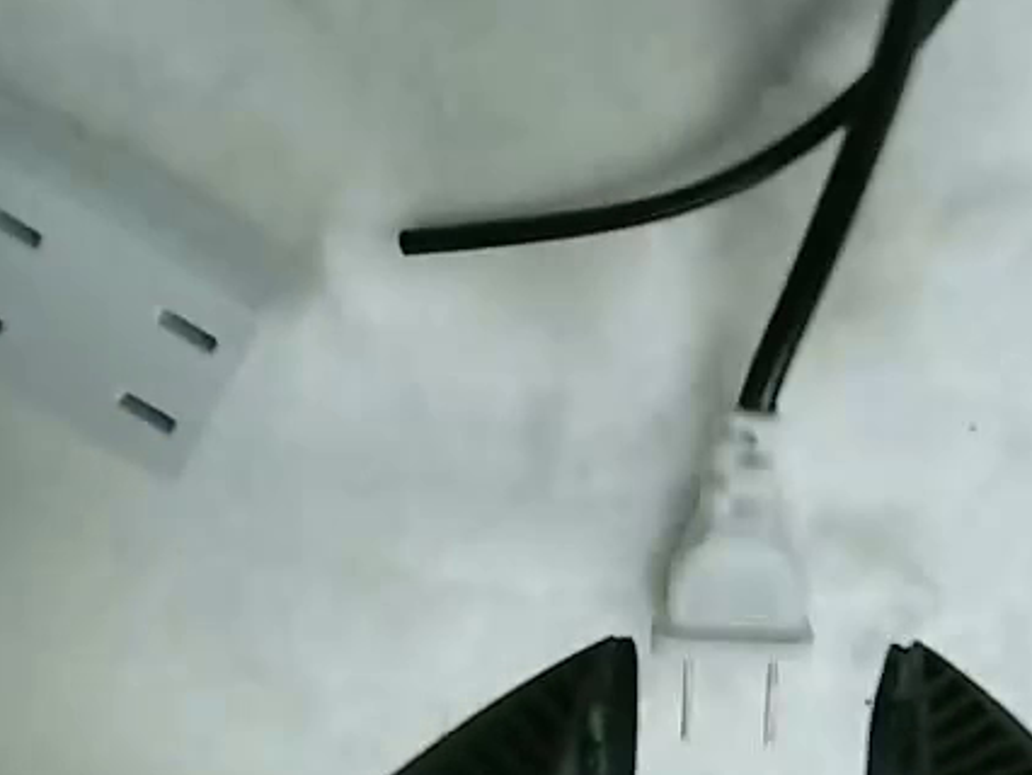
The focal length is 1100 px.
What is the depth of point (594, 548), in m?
0.161
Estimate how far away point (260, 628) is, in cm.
16.5
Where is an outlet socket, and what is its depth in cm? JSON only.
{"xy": [69, 296], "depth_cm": 14.5}
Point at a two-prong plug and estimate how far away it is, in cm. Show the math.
Pixel: (737, 570)
Edges: (667, 577), (803, 577)
Apparent size = 803 - 667 = 136 px
True size ≈ 1.9 cm
Distance = focal length * true size / apparent size = 1100 * 1.9 / 136 = 15.4 cm
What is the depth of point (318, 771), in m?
0.175
